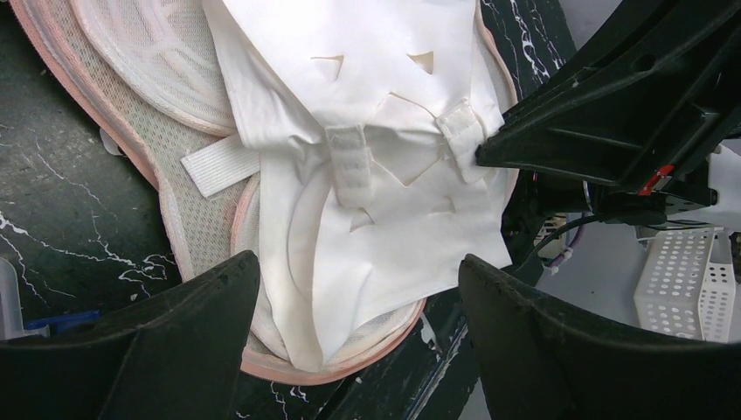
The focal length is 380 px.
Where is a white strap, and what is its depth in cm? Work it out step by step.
Pixel: (225, 162)
Endpoints: (191, 179), (252, 149)
Size in the image = √((252 - 191)² + (179 - 149)²) = 68 px
True size ≈ 3.3 cm
Depth = focal length · true size / size in the image = 380 · 3.3 / 68 = 18.4 cm
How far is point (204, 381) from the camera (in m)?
0.098
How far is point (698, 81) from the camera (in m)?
0.166
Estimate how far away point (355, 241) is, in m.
0.220
